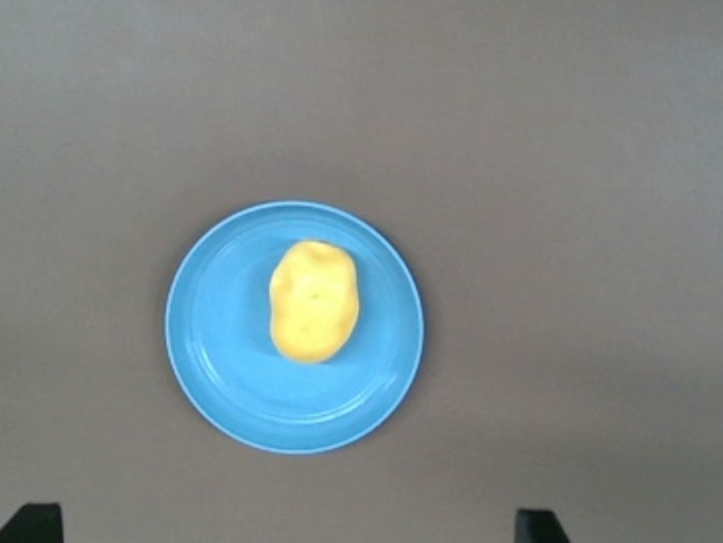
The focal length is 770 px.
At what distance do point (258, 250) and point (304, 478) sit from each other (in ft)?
0.635

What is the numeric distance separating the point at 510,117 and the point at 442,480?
29.6 cm

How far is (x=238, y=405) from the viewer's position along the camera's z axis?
615 millimetres

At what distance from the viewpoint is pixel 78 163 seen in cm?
59.5

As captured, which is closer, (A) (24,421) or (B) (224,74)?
(B) (224,74)

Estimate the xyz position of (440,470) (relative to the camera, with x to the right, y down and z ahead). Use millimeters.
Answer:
(64, 162, 633)

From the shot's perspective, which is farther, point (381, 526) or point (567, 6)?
point (381, 526)

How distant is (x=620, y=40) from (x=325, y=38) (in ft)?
0.730

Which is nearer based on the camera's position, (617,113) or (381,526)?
(617,113)

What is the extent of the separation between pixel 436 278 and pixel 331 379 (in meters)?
0.116

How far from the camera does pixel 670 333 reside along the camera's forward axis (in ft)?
2.005

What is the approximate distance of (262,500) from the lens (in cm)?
64.0

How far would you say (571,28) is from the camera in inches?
22.55

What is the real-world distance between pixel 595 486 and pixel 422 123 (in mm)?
326

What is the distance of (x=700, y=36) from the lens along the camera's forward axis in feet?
1.879

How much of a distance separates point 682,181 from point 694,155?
0.021 m

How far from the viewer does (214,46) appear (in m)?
0.579

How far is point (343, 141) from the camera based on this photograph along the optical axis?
1.934 ft

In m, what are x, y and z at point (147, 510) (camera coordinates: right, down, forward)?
(-0.179, 0.200, 0.643)

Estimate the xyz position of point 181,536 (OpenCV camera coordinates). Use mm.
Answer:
(-152, 222, 646)

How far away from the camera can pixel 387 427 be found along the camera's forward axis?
0.628 meters
